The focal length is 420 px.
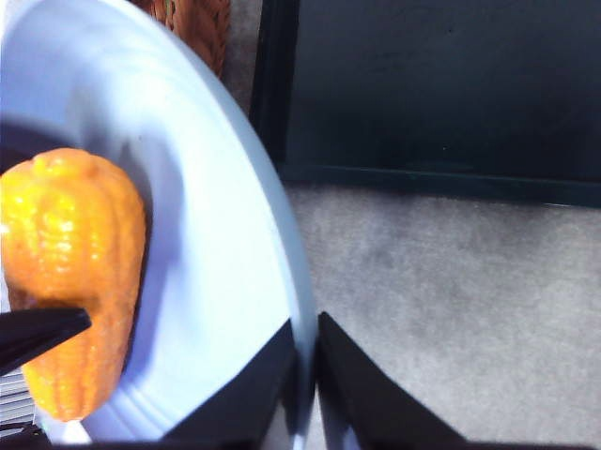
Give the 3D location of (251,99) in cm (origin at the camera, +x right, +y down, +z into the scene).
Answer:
(-4.0, -8.7, 29.6)

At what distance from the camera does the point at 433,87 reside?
0.711 feet

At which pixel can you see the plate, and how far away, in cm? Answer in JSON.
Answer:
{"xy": [236, 235], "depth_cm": 13.2}

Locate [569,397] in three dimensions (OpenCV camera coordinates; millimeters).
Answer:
(109, 73, 177)

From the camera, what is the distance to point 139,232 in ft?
0.505

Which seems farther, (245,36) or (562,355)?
(245,36)

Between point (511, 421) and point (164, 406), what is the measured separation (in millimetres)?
150

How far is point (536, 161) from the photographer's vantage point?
0.608ft

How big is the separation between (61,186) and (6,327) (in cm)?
4.6

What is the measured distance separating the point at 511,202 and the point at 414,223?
4.8 centimetres

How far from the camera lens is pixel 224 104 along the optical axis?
0.092 m

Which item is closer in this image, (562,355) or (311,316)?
(311,316)

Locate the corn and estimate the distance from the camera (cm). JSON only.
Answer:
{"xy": [76, 282], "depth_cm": 14.2}

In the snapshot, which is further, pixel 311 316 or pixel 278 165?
pixel 278 165

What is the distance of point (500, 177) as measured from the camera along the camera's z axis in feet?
0.632

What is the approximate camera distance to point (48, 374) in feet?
0.508

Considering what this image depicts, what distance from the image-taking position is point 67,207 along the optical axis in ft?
0.442

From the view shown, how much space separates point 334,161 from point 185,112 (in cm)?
13.2

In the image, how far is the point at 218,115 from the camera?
3.67 inches
